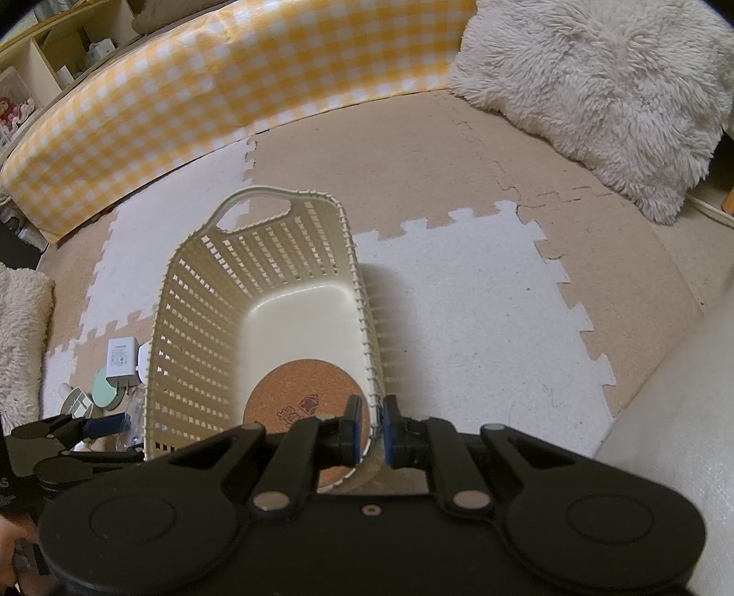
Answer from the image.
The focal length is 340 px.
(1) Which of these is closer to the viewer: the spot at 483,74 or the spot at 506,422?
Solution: Of the spot at 483,74 and the spot at 506,422, the one in front from the camera's view is the spot at 506,422.
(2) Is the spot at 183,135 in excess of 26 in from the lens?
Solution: no
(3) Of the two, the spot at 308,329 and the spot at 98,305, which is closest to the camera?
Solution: Weighing the spot at 308,329 against the spot at 98,305 for camera distance, the nearer is the spot at 308,329.
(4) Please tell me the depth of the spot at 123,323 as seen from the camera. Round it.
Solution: Looking through the camera, the spot at 123,323 is about 13 in away.
